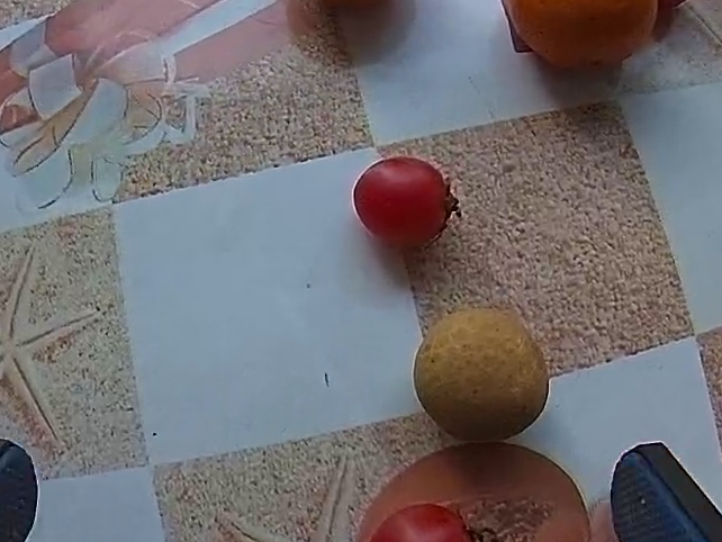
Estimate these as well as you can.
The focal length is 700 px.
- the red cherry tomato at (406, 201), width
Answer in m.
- About 0.021 m
